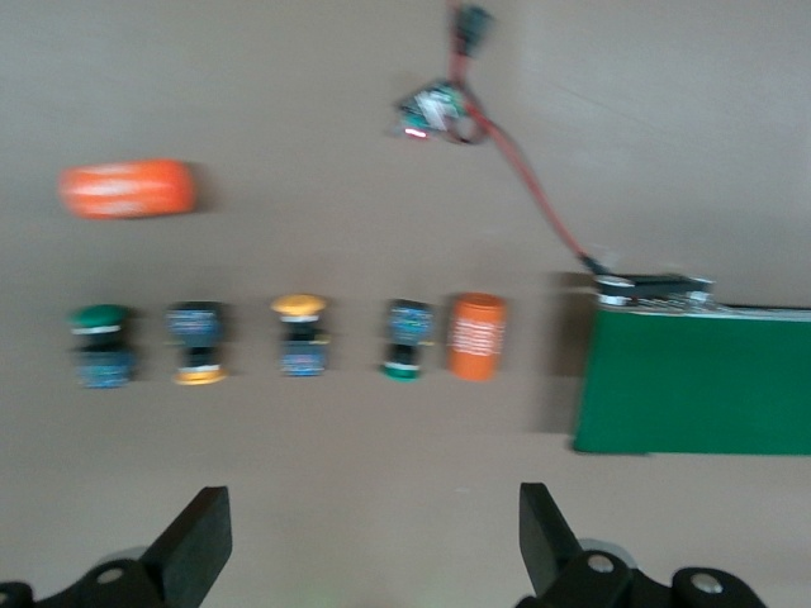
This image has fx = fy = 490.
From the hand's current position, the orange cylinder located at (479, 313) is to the right.
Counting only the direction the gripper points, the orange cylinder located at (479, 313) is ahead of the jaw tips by 305 mm.
